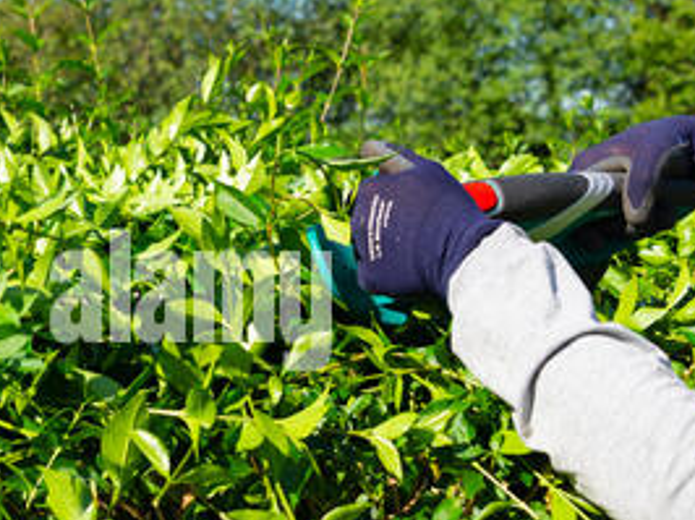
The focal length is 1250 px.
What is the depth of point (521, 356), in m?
0.82
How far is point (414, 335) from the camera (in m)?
1.00
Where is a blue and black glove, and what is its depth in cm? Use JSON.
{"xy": [664, 163], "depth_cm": 103.8}
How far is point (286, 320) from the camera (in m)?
0.90
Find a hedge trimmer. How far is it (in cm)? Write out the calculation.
Location: (510, 205)
Opposite edges: (317, 267), (693, 173)
Apparent size = √((693 - 317)² + (267 - 173)²) = 388 px
Actual size ≈ 31.3 cm
Distance = focal length · actual size / apparent size = 1250 · 31.3 / 388 = 100.8 cm
